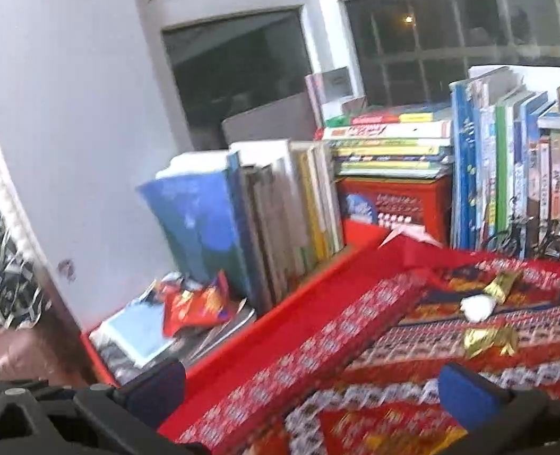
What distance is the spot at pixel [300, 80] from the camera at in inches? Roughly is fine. About 35 inches.
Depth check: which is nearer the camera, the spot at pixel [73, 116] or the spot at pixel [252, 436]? The spot at pixel [252, 436].
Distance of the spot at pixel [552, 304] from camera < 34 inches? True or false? True.
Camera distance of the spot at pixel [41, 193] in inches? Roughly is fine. About 22 inches.
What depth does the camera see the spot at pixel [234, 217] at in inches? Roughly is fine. About 22 inches.
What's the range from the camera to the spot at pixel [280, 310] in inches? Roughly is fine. About 21 inches.
